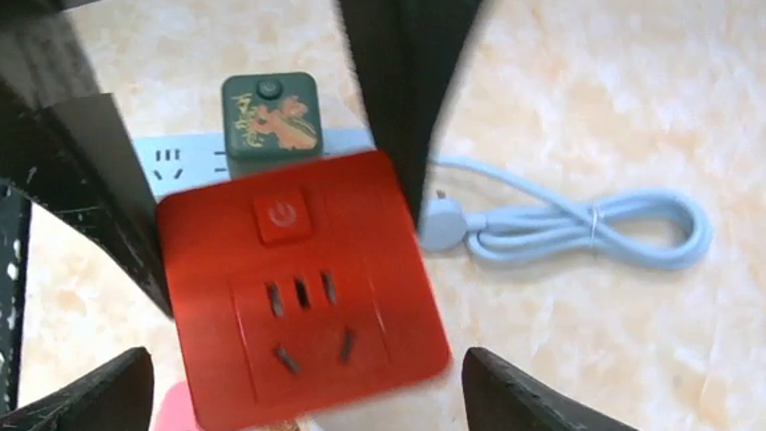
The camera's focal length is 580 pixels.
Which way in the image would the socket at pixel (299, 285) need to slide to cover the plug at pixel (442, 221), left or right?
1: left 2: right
2

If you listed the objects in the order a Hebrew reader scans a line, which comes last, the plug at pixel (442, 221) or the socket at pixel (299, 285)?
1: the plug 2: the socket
2

